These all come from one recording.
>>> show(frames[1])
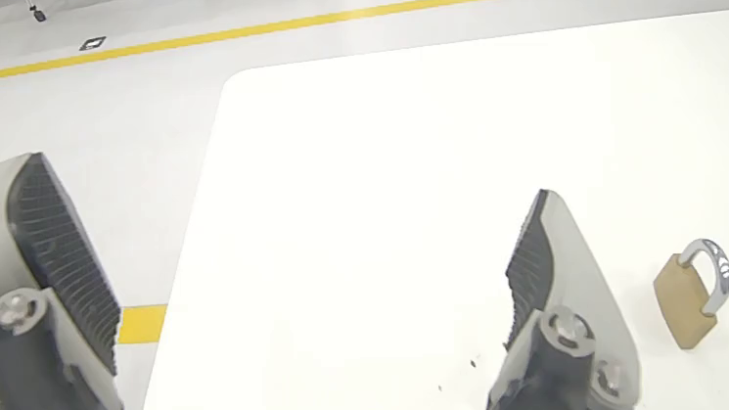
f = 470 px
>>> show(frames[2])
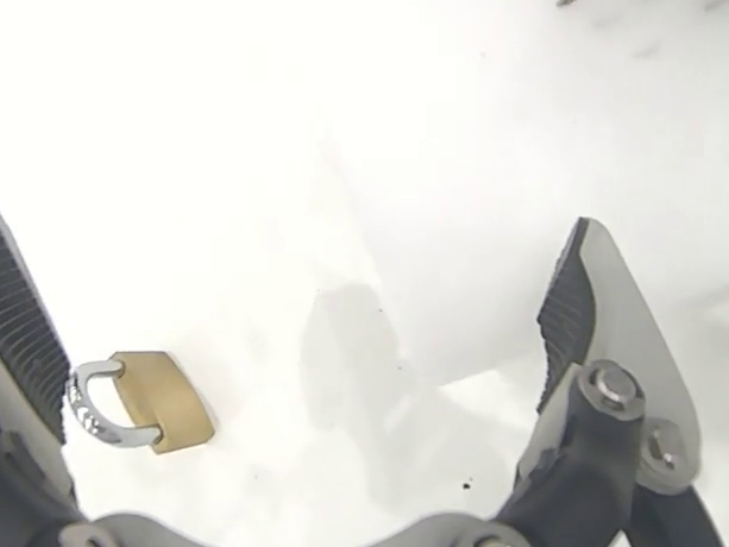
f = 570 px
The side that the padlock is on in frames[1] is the right.
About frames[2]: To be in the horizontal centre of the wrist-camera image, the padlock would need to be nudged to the right.
